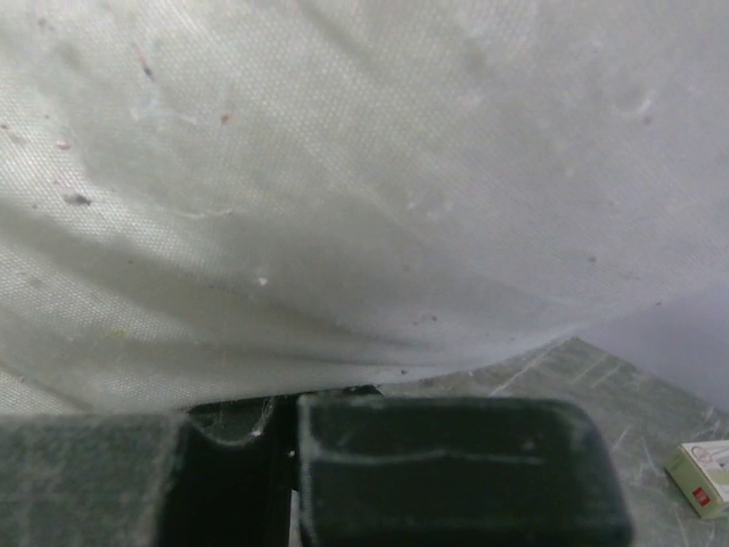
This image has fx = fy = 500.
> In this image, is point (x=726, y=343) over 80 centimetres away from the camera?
No
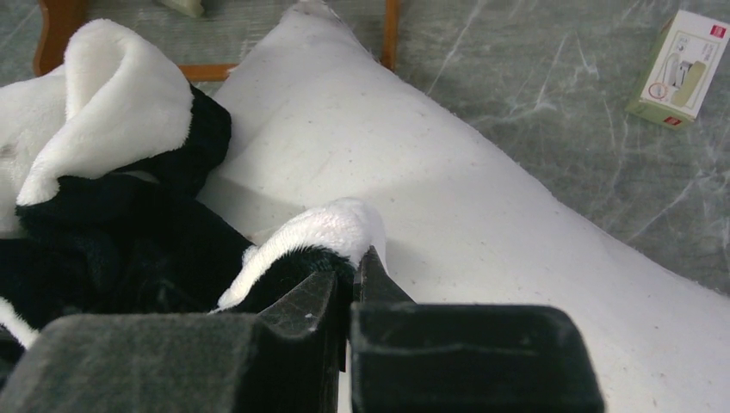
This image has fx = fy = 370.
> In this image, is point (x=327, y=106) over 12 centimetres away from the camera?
Yes
